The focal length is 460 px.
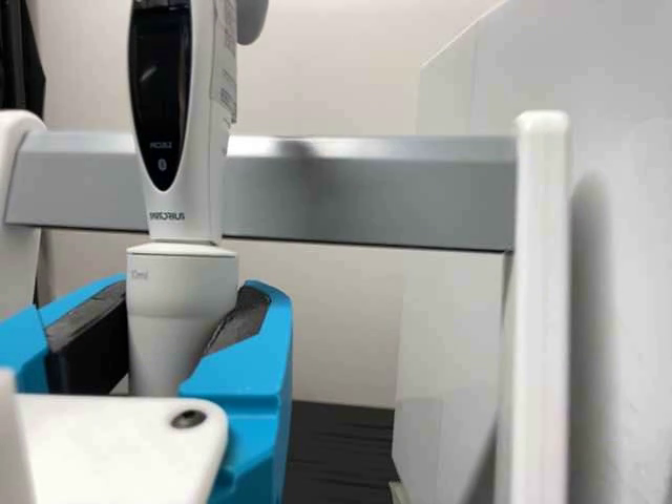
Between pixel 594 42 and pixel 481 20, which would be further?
pixel 481 20

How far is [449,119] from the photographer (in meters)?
0.383

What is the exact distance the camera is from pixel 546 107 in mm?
244

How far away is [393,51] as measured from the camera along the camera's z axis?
0.853m

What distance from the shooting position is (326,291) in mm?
904

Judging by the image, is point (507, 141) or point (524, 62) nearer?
point (507, 141)

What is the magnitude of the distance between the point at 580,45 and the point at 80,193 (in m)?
0.251

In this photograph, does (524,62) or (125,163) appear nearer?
(125,163)

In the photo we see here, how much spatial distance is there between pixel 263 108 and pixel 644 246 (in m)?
0.828

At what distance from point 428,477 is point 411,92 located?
667mm

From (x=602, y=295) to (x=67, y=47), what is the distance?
1104mm

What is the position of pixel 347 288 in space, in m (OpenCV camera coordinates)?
(0.022, 0.070, 0.897)

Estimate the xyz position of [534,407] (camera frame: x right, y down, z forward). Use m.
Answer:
(0.075, 0.058, 0.174)

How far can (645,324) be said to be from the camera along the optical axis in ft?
0.580

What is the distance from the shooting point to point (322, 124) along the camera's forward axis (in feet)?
2.927

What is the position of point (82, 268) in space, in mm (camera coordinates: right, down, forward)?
(-558, 34, 1021)

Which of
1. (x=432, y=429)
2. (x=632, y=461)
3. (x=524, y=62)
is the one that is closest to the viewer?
(x=632, y=461)

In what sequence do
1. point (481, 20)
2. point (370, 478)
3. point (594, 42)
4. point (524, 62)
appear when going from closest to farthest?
point (594, 42) → point (524, 62) → point (481, 20) → point (370, 478)

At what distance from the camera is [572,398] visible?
8.58 inches

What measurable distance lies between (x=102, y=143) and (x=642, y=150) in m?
0.243

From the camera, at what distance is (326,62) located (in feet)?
2.877

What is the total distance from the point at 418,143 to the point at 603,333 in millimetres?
114

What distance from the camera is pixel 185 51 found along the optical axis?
0.108 metres
